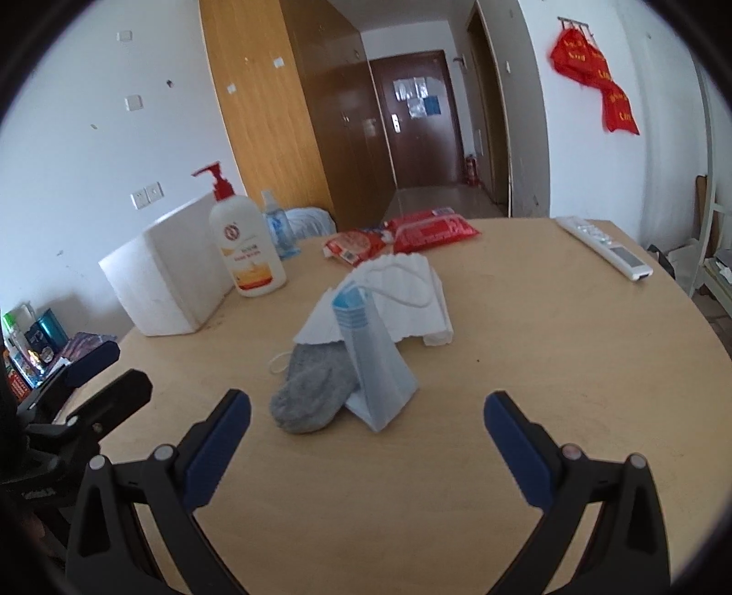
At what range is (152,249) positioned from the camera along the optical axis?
0.26m

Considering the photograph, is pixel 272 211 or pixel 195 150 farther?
pixel 195 150

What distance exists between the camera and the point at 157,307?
12.53 inches

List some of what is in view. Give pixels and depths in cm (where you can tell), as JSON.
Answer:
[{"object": "white foam box", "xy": [170, 279], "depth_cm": 29.3}, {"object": "grey sock", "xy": [316, 393], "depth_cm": 19.1}, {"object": "white pleated face mask", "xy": [375, 365], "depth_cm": 15.1}, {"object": "white remote", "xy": [605, 247]}, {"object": "small spray bottle", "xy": [276, 227]}, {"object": "lotion pump bottle", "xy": [244, 247], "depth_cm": 33.2}]

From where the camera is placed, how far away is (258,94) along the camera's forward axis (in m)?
1.19

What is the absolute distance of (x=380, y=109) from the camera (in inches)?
120.32

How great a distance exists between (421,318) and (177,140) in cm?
159.5

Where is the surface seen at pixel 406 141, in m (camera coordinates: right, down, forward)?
(0.539, -2.317, 3.290)

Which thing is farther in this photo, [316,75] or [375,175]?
[375,175]

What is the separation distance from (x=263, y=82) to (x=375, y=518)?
1.87 meters

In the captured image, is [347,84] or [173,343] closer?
[173,343]

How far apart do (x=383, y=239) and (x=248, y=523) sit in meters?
0.38

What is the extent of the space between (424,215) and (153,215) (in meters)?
1.27

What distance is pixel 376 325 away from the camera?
15.1cm

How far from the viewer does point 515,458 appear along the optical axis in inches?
2.94

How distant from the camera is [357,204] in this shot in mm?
2027

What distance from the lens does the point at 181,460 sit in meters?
0.06

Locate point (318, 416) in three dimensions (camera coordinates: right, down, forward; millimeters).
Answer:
(-33, 71, 181)
